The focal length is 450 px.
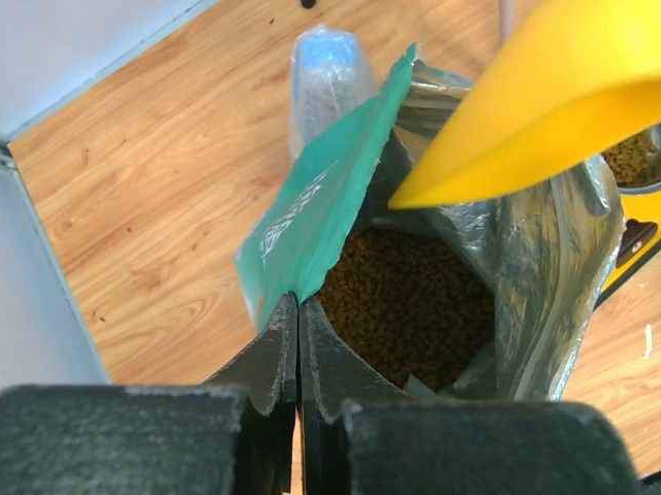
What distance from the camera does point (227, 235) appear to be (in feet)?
1.751

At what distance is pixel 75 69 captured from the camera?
57.0 cm

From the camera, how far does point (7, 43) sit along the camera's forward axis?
1.605 feet

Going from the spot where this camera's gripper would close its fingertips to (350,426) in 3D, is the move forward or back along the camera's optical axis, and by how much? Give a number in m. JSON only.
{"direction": "back", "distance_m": 0.114}

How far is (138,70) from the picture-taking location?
571 millimetres

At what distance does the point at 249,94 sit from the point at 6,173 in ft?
1.230

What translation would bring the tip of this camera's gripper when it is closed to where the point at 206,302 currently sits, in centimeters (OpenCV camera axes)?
(-14.0, 4.8, 38.1)

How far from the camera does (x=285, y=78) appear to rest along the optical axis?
1.778ft

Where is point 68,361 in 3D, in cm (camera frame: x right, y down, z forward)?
(-32.7, 14.3, 53.3)

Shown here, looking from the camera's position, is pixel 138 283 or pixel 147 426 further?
pixel 138 283

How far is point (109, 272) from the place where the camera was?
55.0 cm

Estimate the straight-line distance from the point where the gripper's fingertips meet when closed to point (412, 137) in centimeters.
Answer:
9.1

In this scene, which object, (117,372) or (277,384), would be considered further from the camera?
(117,372)

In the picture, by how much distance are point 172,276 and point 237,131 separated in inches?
7.71

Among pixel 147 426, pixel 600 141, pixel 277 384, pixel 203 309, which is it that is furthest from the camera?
pixel 203 309

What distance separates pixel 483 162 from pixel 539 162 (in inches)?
0.66

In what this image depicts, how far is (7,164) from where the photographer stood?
23.76 inches

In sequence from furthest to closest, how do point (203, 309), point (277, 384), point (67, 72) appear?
point (67, 72) > point (203, 309) > point (277, 384)

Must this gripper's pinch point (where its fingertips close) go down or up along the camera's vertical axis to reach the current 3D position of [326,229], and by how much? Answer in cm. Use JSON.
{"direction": "up", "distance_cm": 2.5}

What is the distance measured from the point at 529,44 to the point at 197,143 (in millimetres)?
486

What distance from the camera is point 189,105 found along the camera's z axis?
1.825 ft

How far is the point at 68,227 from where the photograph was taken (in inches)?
22.22

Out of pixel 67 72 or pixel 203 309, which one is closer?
pixel 203 309

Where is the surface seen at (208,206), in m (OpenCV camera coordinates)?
(-0.151, -0.050, 0.540)

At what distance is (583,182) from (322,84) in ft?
0.697

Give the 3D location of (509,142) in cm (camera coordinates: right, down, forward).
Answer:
(5.0, -3.0, 12.9)

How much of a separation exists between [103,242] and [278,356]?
542 millimetres
